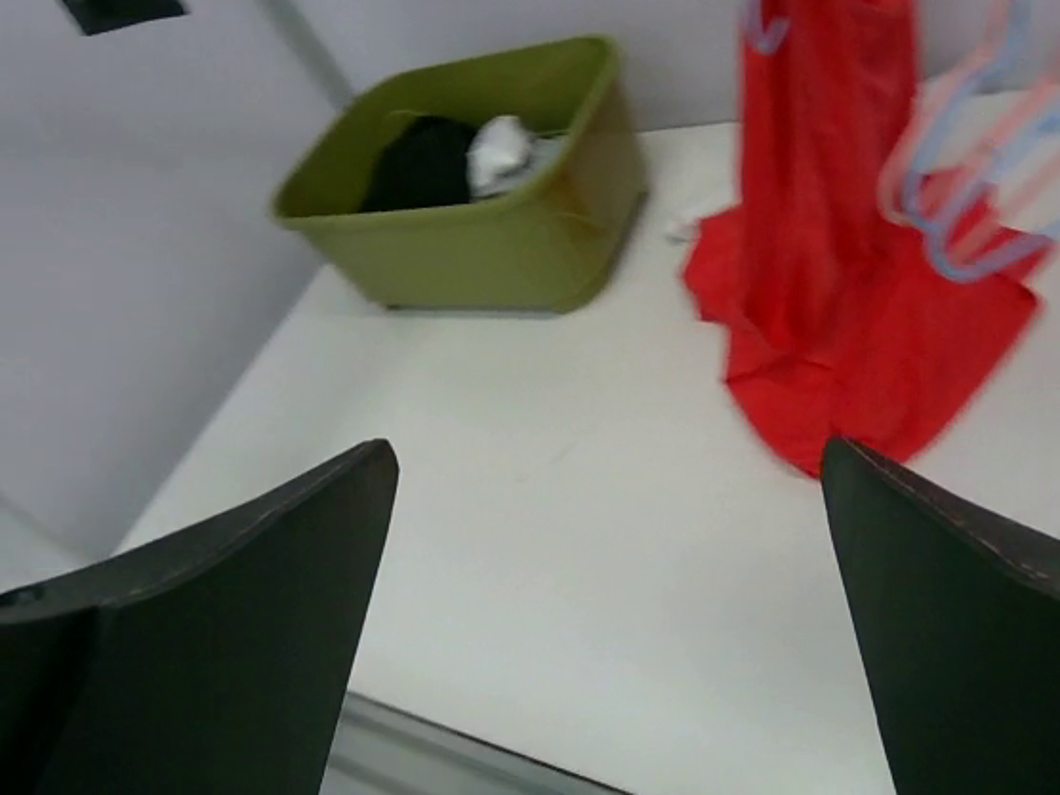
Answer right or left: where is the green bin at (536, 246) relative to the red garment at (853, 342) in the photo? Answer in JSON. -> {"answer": "left"}
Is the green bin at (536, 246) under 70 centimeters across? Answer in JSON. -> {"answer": true}
